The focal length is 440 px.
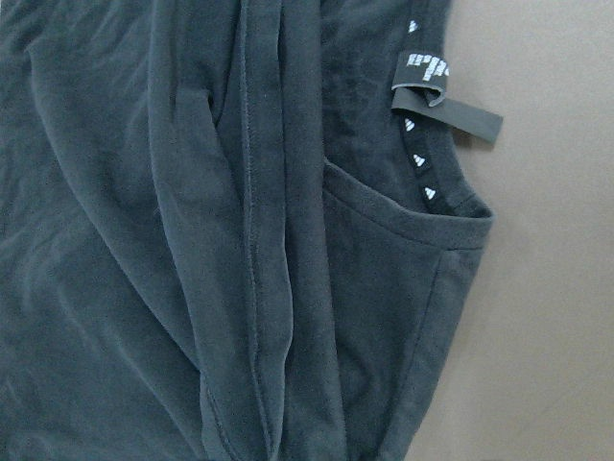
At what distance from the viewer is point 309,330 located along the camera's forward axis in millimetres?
236

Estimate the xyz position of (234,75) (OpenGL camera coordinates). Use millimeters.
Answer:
(-47, 97, -281)

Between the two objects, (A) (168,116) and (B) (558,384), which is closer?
(B) (558,384)

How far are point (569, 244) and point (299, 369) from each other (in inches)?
5.76

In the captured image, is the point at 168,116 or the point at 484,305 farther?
the point at 168,116

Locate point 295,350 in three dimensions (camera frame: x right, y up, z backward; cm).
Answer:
(-0.7, -6.5, -23.8)

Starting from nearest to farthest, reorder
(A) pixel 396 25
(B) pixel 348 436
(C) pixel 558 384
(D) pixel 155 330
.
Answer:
(C) pixel 558 384 < (B) pixel 348 436 < (A) pixel 396 25 < (D) pixel 155 330

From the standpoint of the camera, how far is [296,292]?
24.5 cm

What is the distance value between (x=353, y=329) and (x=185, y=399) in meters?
0.110

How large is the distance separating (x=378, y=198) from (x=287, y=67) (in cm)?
10.0

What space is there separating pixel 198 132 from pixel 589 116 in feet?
0.711

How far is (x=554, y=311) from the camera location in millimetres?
207

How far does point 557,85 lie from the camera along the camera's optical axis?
21.8cm

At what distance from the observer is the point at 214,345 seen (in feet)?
0.833

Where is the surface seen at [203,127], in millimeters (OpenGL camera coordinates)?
(-66, 65, -282)

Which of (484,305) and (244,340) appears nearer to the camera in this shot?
(484,305)

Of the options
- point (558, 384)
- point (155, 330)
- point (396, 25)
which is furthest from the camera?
point (155, 330)

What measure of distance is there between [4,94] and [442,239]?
1.194 ft

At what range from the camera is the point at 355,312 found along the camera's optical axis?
23.4 cm

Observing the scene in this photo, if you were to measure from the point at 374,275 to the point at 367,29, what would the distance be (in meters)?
0.139

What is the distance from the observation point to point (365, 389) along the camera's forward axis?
8.85 inches

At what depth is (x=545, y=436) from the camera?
20.2 cm

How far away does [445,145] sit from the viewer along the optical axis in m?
0.231
